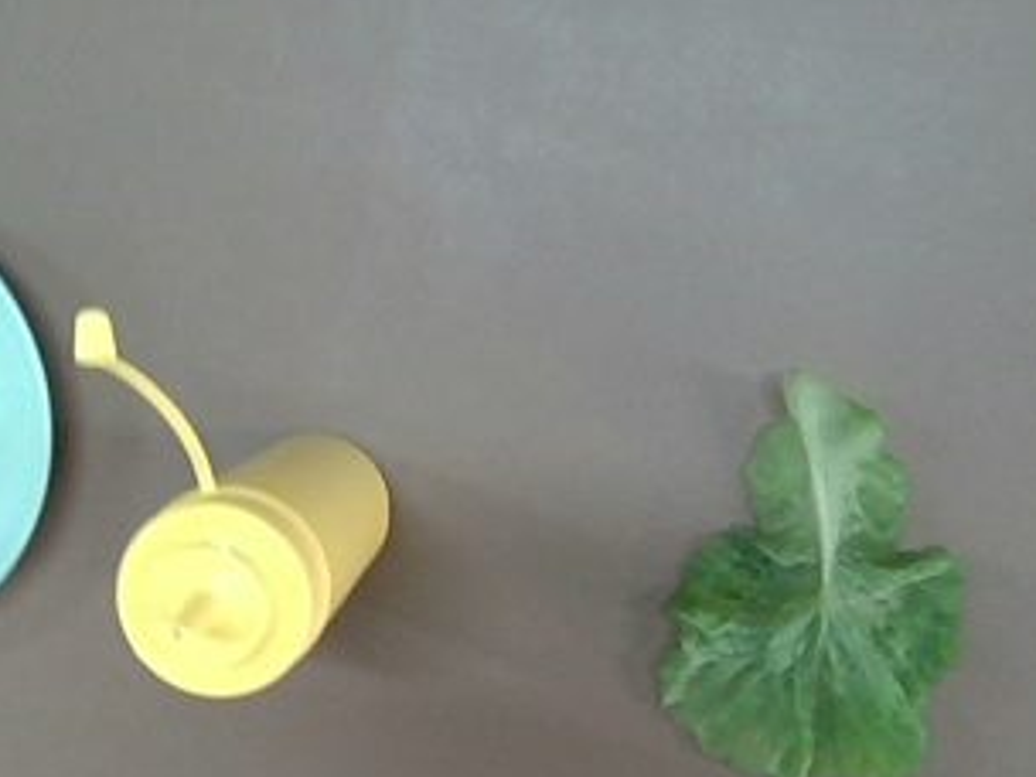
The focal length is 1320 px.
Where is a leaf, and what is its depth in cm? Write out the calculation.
Location: (819, 635)
Opposite edges: (750, 770), (902, 466)
Span in pixels = √((902 − 750)² + (770 − 466)²) = 340 px
Actual span ≈ 13.9 cm
Distance from the camera = focal length × actual span / span in pixels = 1320 × 13.9 / 340 = 54.0 cm
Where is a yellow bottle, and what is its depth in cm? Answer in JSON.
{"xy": [236, 577], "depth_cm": 39.2}
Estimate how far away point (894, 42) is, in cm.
49.5
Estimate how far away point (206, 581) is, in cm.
39.4
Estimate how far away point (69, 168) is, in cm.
54.9
